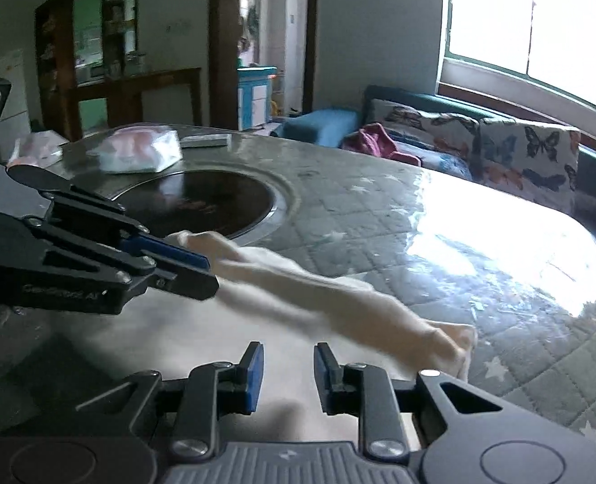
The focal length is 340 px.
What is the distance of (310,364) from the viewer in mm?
181

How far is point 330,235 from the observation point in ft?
1.181

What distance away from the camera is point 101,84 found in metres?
2.062

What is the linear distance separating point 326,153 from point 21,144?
660 mm

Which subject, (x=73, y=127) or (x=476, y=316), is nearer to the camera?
(x=476, y=316)

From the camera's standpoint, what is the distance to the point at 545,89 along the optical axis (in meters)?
1.795

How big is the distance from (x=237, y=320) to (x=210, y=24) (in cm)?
260.6

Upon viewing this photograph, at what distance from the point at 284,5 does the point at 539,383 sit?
4.638m

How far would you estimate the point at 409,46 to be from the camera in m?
1.675

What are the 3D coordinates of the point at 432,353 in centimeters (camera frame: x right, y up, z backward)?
(8.7, -7.0, -19.3)

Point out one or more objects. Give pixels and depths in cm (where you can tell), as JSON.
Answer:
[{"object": "round dark glass inset", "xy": [201, 201]}, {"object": "garment", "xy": [356, 309], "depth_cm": 22.7}, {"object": "remote", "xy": [204, 140], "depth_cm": 63.5}]

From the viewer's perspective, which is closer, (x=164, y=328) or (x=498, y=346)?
(x=164, y=328)

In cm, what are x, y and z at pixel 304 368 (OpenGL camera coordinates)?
(0.4, -7.0, -17.7)

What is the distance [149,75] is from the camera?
80.90 inches

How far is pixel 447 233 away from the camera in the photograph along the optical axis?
38.3 centimetres

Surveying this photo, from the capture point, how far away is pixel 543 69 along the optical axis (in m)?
1.806

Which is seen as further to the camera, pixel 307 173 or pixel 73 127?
pixel 73 127

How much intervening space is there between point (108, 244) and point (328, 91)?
6.896ft
